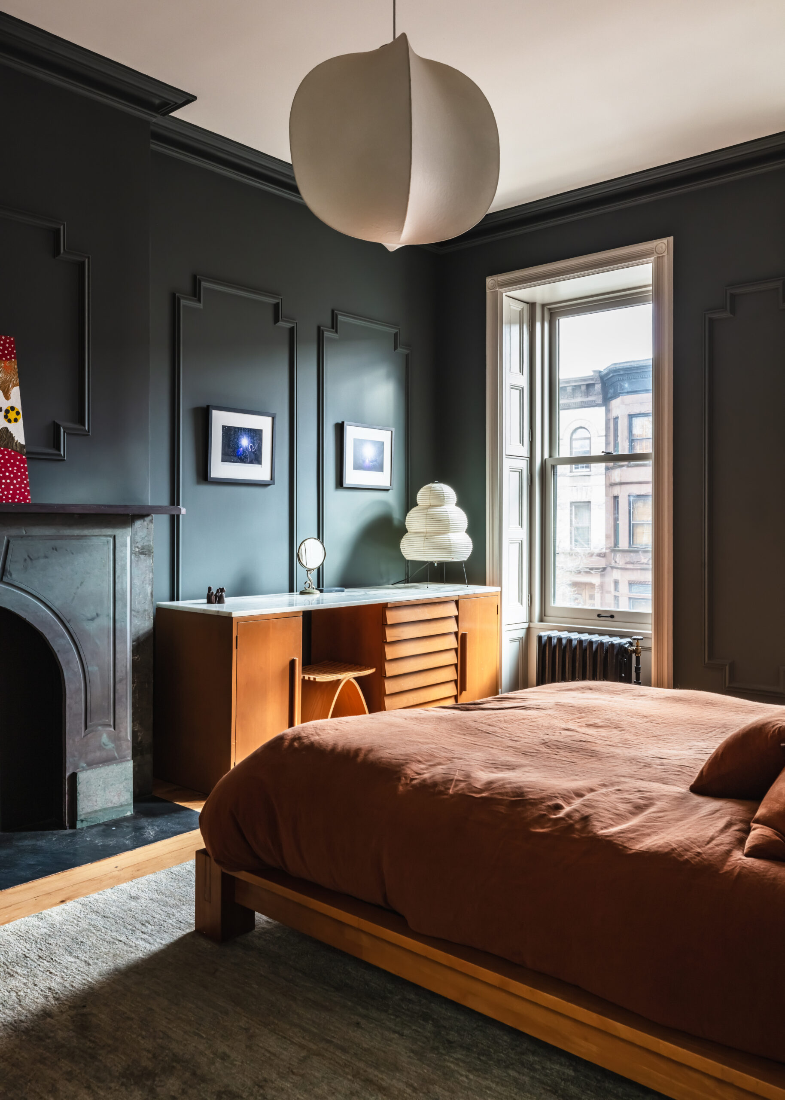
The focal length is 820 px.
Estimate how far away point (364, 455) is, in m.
4.63
